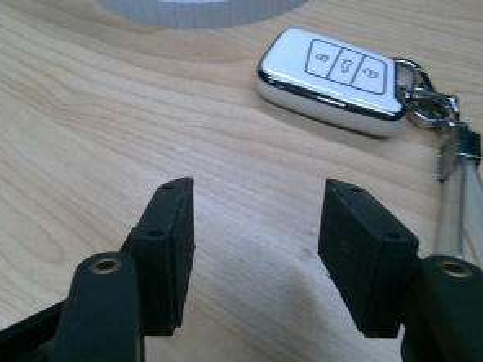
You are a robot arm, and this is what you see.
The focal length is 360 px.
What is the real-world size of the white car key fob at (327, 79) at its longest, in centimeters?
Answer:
approx. 6.2 centimeters
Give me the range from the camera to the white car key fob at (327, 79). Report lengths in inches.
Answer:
approx. 5.8 inches
